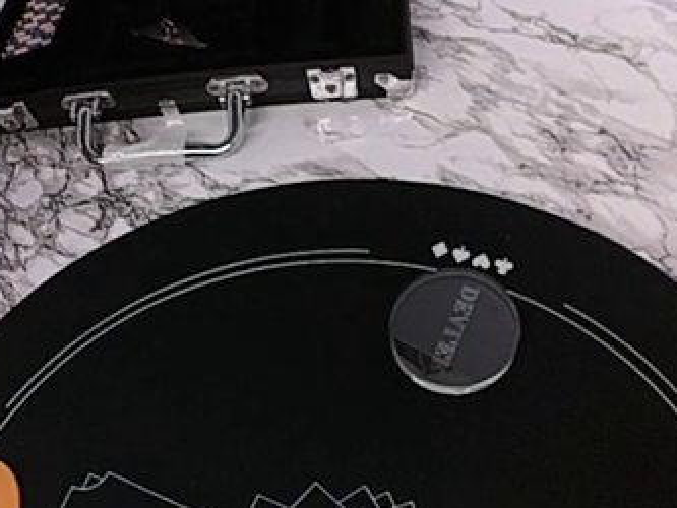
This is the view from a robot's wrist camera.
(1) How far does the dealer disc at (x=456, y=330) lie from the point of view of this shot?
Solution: about 31.7 centimetres
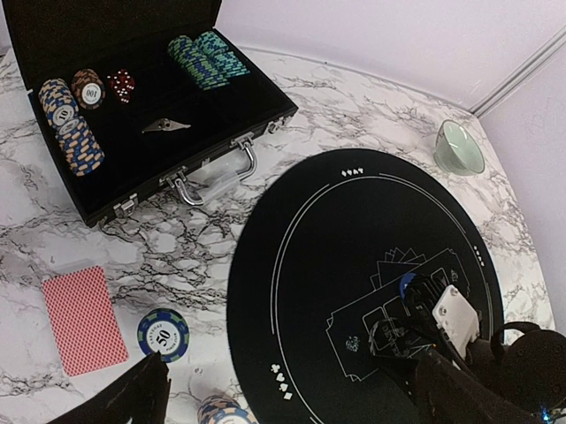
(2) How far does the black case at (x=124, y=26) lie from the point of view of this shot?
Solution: about 29.0 centimetres
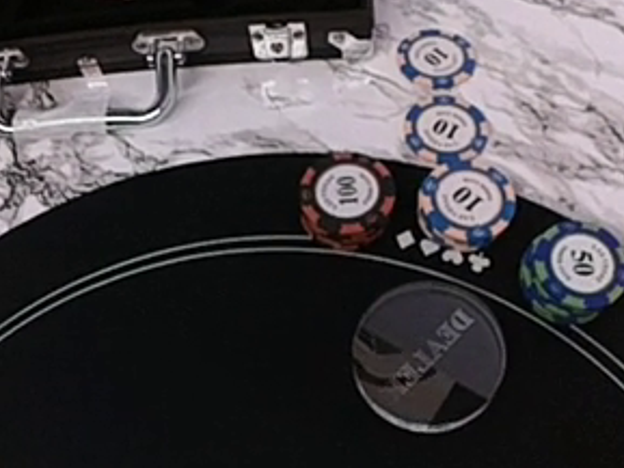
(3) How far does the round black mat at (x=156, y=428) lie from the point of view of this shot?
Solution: about 28.3 centimetres
